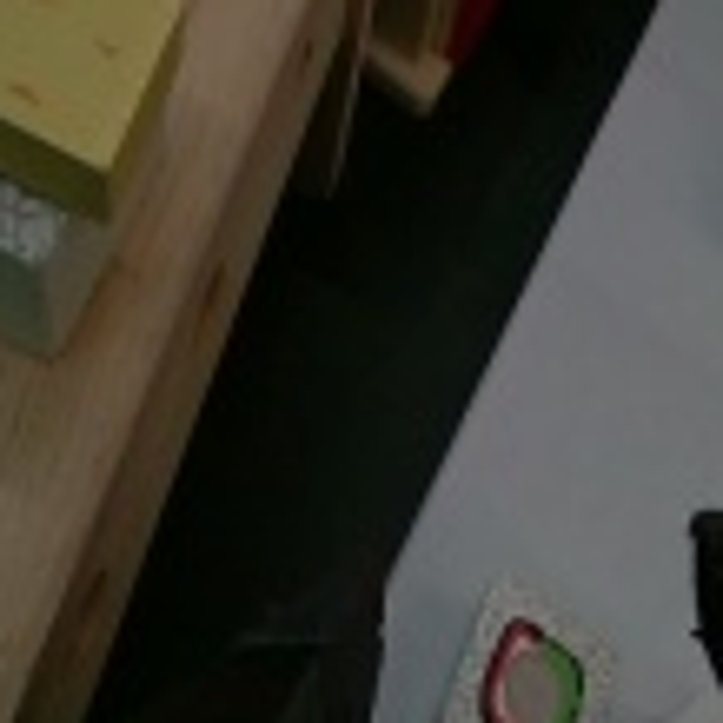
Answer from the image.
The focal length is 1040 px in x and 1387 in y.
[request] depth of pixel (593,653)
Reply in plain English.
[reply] From the look of it, pixel (593,653) is 0.266 meters from the camera.
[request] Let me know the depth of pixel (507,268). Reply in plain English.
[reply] Along the camera's viewing axis, pixel (507,268) is 0.329 meters out.
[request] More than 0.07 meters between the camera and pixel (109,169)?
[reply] Yes
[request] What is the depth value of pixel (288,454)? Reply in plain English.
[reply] The range from the camera to pixel (288,454) is 0.295 meters.
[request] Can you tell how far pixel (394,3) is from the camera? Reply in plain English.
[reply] The camera sees pixel (394,3) at a depth of 0.328 meters.
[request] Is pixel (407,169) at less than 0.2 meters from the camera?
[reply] No
